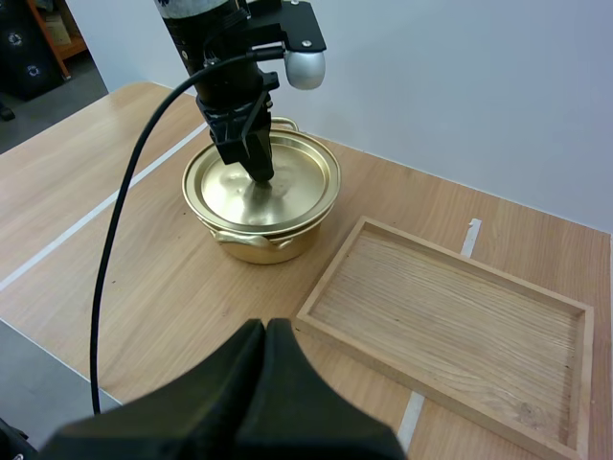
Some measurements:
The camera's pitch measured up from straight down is 41°.
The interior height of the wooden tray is 1.6 cm.
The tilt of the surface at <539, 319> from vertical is 89°.
